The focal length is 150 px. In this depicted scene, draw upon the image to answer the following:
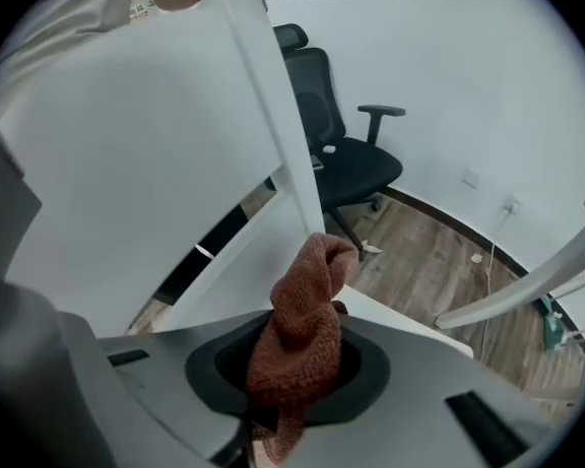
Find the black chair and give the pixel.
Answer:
[334, 143]

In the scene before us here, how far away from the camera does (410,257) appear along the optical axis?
711mm

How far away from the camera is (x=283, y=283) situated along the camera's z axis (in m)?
0.10

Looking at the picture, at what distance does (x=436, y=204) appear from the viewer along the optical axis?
73.4 centimetres

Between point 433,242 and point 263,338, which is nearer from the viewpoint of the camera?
point 263,338

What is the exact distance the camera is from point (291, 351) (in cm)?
7.1

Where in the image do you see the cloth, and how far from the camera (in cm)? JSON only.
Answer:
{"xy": [300, 336], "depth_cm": 7.4}

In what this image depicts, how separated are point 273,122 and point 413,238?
1.01 metres

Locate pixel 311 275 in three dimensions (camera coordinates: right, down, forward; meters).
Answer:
(0.012, 0.027, 0.096)

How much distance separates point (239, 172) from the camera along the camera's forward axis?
0.256 feet

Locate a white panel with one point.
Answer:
(163, 164)

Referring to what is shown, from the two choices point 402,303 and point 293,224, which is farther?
point 402,303

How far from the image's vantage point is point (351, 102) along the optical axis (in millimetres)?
657

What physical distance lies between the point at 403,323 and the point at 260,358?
33.7 cm

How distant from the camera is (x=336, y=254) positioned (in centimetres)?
11.2

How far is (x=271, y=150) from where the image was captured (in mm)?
86

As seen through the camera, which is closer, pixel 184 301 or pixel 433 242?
pixel 184 301

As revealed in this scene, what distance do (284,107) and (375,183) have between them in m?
0.52

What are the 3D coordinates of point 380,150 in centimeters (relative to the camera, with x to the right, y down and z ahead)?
(38.4, -36.3, 56.0)

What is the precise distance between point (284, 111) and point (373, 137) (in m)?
0.75
